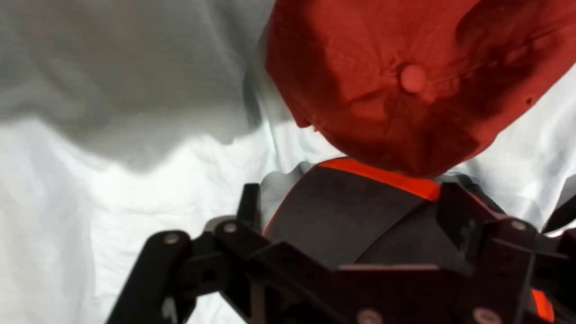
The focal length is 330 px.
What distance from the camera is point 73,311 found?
29.5cm

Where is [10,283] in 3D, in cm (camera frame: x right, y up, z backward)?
(-21.7, -9.4, -25.7)

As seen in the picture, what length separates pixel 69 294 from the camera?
0.28 m

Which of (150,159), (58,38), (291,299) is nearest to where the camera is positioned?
(291,299)

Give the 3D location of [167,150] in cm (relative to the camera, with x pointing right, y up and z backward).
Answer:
(-8.6, 0.9, -23.0)

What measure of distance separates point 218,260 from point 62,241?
209mm

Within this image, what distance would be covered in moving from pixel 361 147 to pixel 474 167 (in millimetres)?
141

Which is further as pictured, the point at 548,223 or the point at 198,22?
the point at 548,223

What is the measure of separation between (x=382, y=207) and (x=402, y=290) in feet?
0.52

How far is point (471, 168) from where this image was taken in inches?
10.40

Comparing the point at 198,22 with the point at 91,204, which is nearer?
the point at 198,22

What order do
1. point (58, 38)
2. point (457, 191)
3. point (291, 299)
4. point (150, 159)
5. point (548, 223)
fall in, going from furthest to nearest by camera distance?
point (548, 223)
point (150, 159)
point (58, 38)
point (457, 191)
point (291, 299)

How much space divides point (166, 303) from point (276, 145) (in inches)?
6.49

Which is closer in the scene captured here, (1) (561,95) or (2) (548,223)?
(1) (561,95)

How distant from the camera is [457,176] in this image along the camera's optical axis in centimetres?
26.7

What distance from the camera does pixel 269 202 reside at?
10.56 inches

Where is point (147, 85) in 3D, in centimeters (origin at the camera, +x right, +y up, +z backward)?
(-8.8, 4.8, -20.3)

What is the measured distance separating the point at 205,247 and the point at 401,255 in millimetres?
154

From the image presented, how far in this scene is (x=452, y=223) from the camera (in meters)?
0.15

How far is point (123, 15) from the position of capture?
0.18 meters

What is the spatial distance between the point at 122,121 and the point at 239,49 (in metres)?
0.09

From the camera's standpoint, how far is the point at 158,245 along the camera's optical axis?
103mm

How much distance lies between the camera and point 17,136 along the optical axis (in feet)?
0.67
